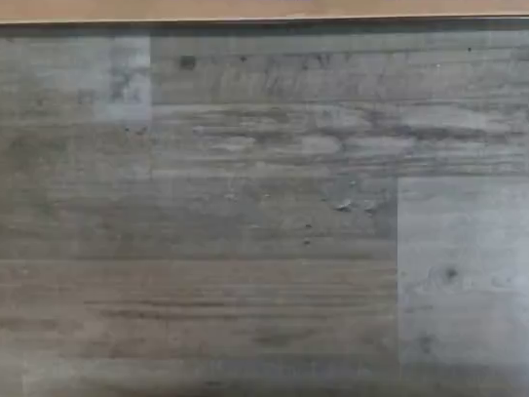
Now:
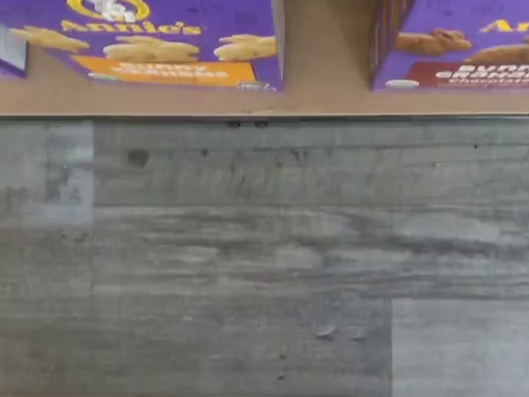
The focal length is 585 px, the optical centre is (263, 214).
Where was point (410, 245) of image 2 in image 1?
[414, 133]
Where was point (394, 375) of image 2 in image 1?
[399, 239]
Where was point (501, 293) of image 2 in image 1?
[488, 170]
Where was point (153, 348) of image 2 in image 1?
[202, 220]
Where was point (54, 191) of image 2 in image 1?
[118, 93]
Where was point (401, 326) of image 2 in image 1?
[406, 199]
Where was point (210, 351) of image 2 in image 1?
[249, 222]
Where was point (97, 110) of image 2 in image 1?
[160, 15]
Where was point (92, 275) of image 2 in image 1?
[151, 161]
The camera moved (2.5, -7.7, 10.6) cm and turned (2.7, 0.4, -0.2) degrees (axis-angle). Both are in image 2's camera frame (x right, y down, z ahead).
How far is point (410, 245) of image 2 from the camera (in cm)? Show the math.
Match in image 1: (414, 133)
Lens distortion: small
Without the rotation = (414, 133) rotated by (-2.7, -0.4, 0.2) degrees = (409, 162)
Disparity in y = 162 − 245 = -83 px
Pixels from centre = 162 − 214 = -52 px
Depth = (focal length × move down − pixels from centre × move ahead) / disparity = (585 × (-7.7) − (-52) × 10.6) / (-83) = (-4504.5 − (-551.2)) / (-83) = -3953.3 / (-83) = 47.6 cm
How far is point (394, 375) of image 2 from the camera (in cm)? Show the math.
Match in image 1: (399, 239)
Lens distortion: small
Without the rotation = (399, 239) rotated by (-2.7, -0.4, 0.2) degrees = (395, 267)
Disparity in y = 267 − 375 = -108 px
Pixels from centre = 267 − 214 = 53 px
Depth = (focal length × move down − pixels from centre × move ahead) / disparity = (585 × (-7.7) − 53 × 10.6) / (-108) = (-4504.5 − 561.8) / (-108) = -5066.3 / (-108) = 46.9 cm
